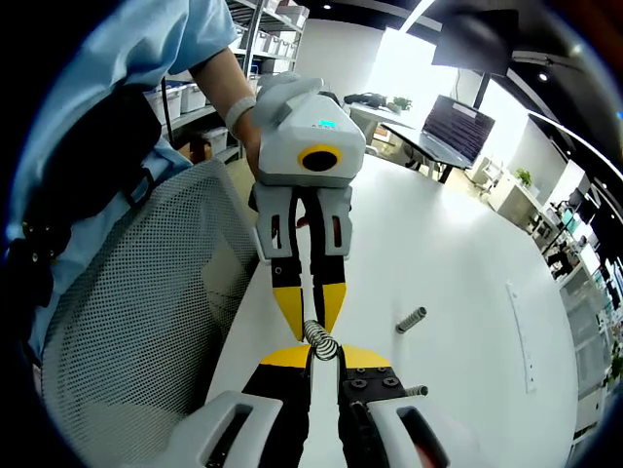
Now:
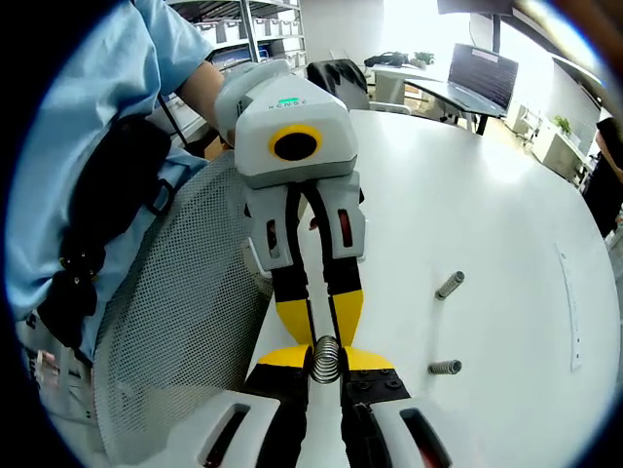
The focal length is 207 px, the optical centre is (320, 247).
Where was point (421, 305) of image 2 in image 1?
[382, 336]
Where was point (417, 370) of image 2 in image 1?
hidden
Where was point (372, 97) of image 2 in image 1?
hidden
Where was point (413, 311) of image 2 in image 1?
[376, 342]
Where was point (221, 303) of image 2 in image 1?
[177, 321]
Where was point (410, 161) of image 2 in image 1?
[376, 202]
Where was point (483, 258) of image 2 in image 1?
[440, 296]
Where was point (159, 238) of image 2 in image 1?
[127, 234]
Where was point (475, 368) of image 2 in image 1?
[436, 393]
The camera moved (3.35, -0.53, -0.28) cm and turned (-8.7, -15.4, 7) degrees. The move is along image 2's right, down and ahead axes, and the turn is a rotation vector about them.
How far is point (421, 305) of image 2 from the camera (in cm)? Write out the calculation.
Same point in image 1: (382, 336)
Lens distortion: too large to triangulate
Depth by eye ≈ 23.2 cm
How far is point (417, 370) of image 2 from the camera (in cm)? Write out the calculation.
Same point in image 1: hidden, so can't triangulate
Depth by eye ≈ 18.9 cm
